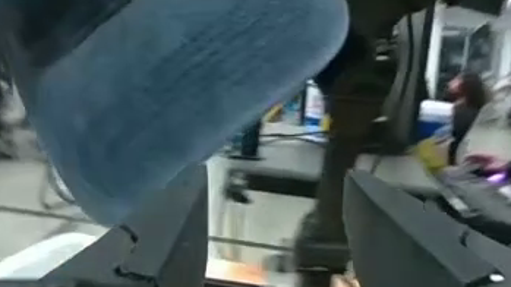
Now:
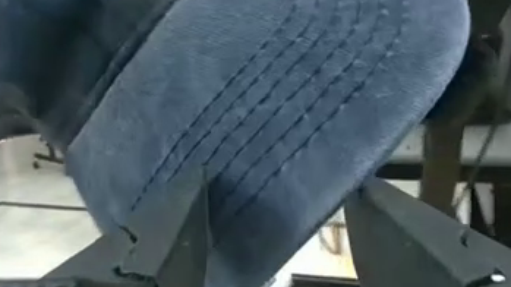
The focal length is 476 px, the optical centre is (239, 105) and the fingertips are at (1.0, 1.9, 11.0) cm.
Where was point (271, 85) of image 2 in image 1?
[222, 45]
